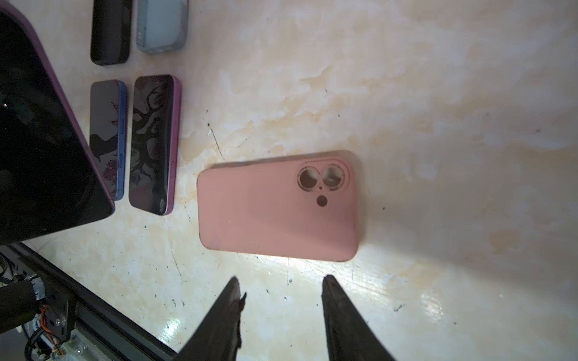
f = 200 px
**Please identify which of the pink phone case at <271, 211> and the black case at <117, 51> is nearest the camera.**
pink phone case

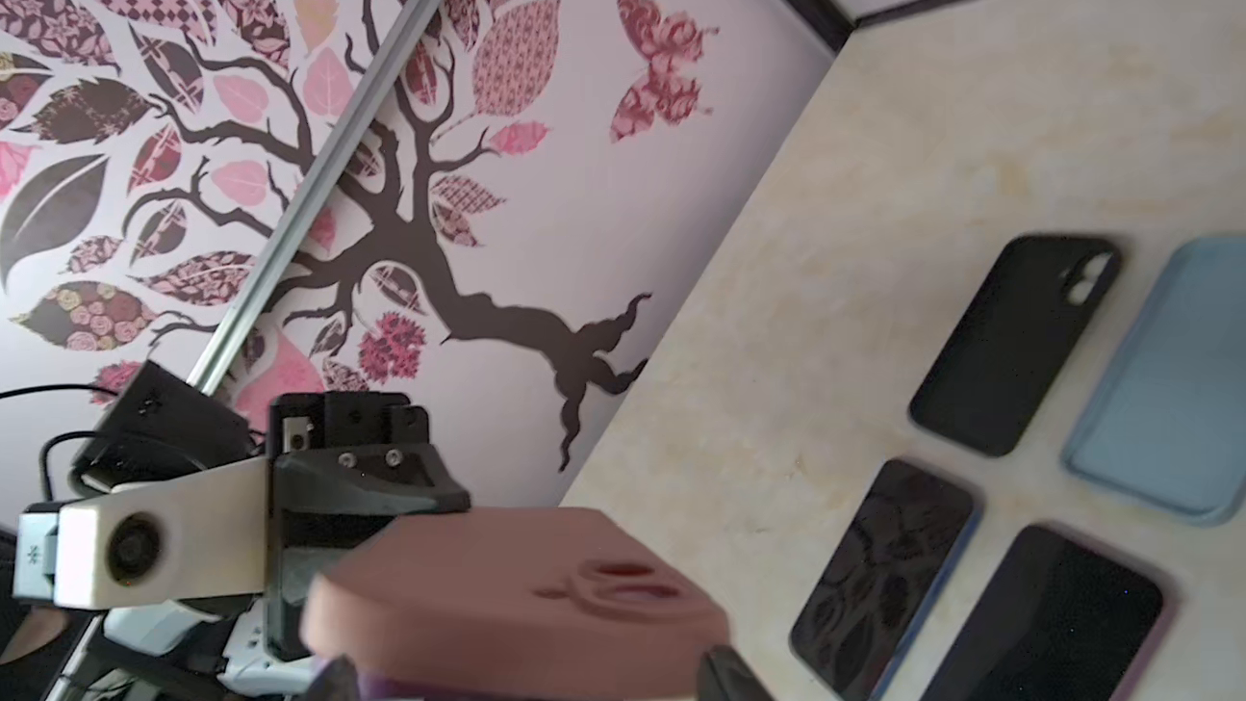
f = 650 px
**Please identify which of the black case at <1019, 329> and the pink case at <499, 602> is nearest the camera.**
pink case

